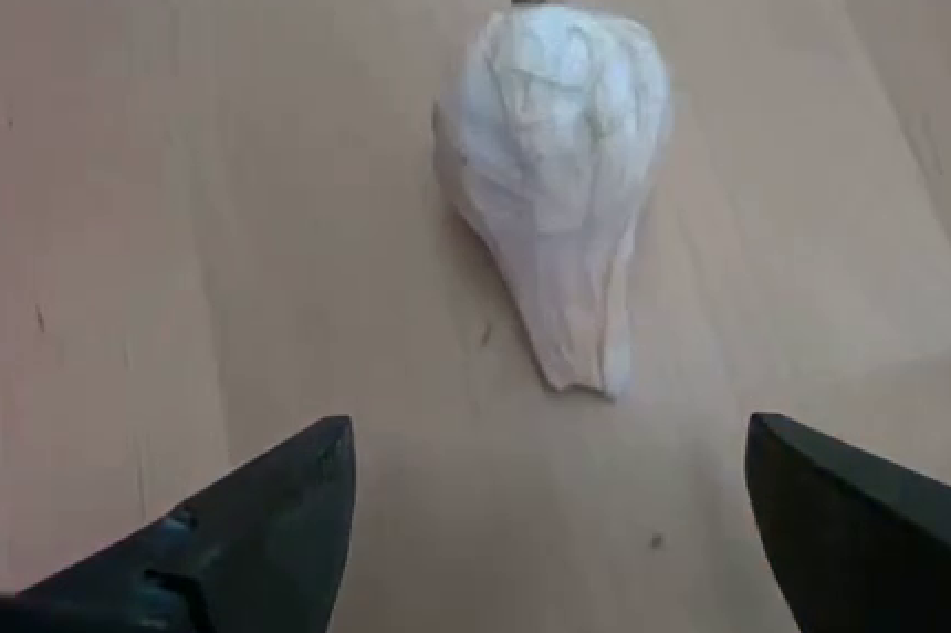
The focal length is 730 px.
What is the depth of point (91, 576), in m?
0.06
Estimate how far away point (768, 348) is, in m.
0.13
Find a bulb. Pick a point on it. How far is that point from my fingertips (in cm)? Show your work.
Where the fingertips would meet: at (542, 456), depth ~ 10.9 cm
Bulb: at (556, 147), depth ~ 10.8 cm
Forward = object depth - fingertip depth = 10.8 - 10.9 = -0.1 cm
Right of the fingertips ~ 0.2 cm
Down from the fingertips ~ -4.6 cm
Straight-line distance = sqrt(forward**2 + right**2 + down**2) = sqrt((-0.1)**2 + 0.2**2 + (-4.6)**2) = 4.6 cm
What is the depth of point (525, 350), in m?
0.14
